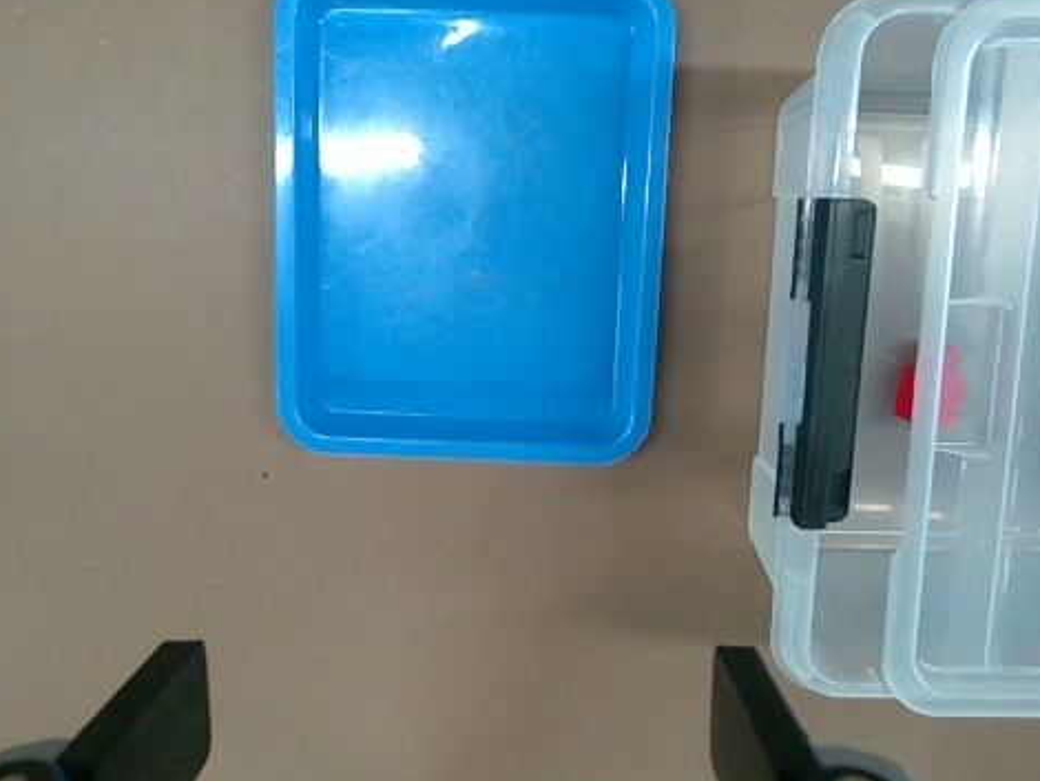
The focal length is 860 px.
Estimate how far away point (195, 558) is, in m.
0.655
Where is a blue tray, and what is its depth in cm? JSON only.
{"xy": [474, 109], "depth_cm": 59.5}
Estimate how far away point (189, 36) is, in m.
0.588
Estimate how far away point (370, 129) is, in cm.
59.7
